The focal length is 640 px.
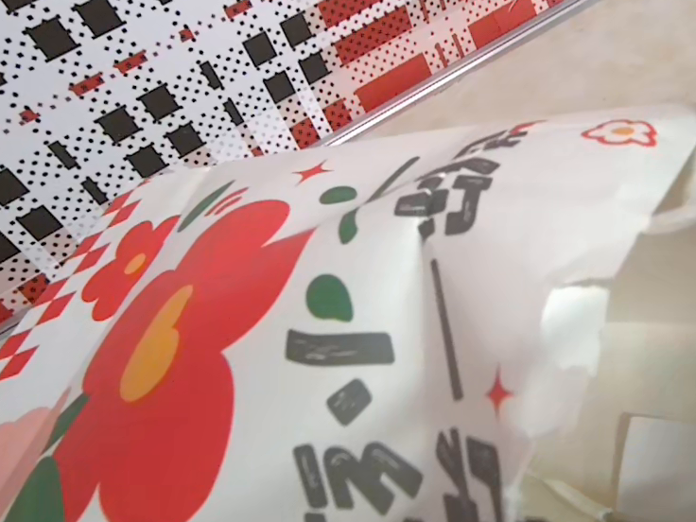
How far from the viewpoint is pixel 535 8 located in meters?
0.560

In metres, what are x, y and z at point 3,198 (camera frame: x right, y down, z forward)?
(-0.223, -0.043, 0.502)

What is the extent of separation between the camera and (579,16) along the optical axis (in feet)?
1.601

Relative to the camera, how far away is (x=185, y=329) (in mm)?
168

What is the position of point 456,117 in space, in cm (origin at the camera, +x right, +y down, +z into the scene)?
(8.3, -10.0, 46.5)

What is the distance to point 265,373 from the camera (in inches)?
5.71

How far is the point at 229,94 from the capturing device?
0.514 meters

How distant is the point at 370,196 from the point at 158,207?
0.109m

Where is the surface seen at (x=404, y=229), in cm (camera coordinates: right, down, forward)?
(1.4, -0.7, 14.3)

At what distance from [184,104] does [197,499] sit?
0.407 metres

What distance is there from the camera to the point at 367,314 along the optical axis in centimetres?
13.8

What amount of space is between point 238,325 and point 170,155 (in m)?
0.394

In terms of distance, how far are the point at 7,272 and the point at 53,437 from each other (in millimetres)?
392

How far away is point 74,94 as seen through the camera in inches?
18.77

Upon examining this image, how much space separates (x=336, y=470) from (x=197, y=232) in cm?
9.9

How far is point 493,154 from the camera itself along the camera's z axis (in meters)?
0.148

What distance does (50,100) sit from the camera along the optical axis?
47.5cm

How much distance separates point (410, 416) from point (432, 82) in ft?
1.517

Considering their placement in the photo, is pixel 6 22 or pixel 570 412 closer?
pixel 570 412
